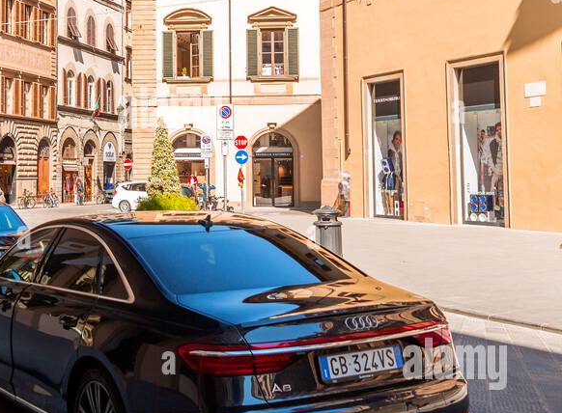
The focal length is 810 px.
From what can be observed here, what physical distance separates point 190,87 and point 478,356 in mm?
30242

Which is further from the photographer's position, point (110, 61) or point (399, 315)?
point (110, 61)

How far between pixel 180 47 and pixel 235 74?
9.36 feet

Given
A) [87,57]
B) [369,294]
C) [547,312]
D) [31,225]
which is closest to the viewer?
[369,294]

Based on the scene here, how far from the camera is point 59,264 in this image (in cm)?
503

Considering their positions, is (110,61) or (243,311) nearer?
(243,311)

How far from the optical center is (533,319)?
9.67 meters

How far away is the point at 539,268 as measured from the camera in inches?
565

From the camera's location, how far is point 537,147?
21277 mm

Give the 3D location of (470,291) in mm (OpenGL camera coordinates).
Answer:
(2558, -1155, -11722)

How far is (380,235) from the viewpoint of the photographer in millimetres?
20794

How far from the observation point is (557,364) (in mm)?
7798

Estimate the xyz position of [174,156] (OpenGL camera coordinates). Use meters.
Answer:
(-4.89, 2.27, -36.76)

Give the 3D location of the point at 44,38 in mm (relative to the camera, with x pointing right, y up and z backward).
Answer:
(-14188, 10140, -47107)

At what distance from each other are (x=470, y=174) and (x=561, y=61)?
4.34 m

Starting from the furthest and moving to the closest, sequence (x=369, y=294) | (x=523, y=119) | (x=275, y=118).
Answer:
(x=275, y=118), (x=523, y=119), (x=369, y=294)

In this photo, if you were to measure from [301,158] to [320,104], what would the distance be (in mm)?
2607

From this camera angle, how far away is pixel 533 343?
871 cm

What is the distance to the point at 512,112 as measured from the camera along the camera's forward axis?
2195cm

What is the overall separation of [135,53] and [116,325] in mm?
34009

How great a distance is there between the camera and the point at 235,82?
37098 mm

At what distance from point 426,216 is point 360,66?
5696 millimetres

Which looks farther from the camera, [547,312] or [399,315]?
[547,312]
